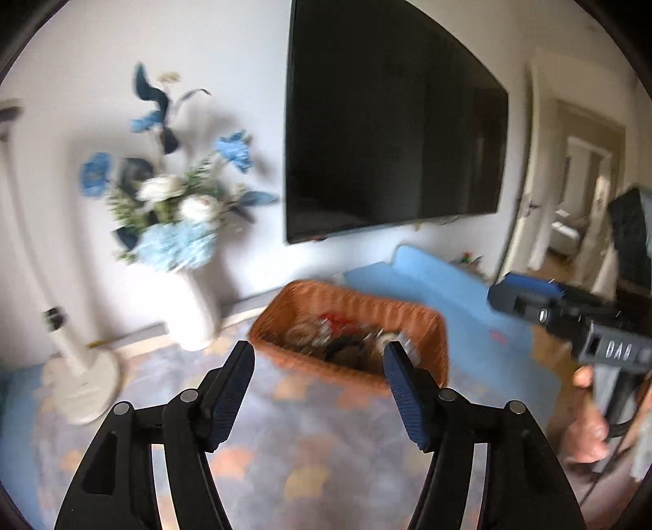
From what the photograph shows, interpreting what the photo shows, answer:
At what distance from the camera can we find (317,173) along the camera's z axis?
1.206 feet

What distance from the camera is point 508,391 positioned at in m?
0.319

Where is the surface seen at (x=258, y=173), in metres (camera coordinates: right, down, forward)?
(-0.111, -0.187, 0.411)

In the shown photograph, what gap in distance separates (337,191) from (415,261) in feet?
1.090

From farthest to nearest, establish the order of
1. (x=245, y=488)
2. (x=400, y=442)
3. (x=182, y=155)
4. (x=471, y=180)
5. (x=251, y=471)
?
(x=471, y=180) → (x=182, y=155) → (x=400, y=442) → (x=251, y=471) → (x=245, y=488)

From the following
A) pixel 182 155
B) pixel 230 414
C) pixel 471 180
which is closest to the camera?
pixel 230 414

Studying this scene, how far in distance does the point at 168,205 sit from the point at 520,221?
5.920 feet

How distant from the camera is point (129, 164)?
0.809 ft

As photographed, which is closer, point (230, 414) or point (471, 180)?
point (230, 414)

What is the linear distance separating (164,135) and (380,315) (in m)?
0.459

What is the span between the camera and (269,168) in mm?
419

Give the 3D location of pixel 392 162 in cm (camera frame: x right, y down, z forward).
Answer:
(13.9, -22.5, 43.6)

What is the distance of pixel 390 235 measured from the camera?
2.260 feet

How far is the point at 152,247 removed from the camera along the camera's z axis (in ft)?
0.852

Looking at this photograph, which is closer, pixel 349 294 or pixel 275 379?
pixel 275 379

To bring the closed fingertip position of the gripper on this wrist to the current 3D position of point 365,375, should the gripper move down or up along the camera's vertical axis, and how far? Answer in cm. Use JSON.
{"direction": "down", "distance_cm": 8.7}

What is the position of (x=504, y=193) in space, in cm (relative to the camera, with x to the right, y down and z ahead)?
(105.4, -48.7, 109.6)

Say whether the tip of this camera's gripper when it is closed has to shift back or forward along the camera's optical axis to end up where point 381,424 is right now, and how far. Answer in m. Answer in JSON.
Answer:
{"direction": "forward", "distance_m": 0.164}

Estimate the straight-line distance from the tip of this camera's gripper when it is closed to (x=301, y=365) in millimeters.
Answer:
197

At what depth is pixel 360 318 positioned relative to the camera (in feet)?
1.492

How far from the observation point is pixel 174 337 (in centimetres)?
39.6

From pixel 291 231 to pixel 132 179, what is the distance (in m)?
0.266

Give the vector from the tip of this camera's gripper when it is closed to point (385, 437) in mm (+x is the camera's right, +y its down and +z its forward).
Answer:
(86, 175, 146)

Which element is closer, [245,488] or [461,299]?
[245,488]

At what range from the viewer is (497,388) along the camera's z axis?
0.329 metres

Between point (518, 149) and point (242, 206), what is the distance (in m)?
1.620

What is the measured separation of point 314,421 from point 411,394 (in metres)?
0.271
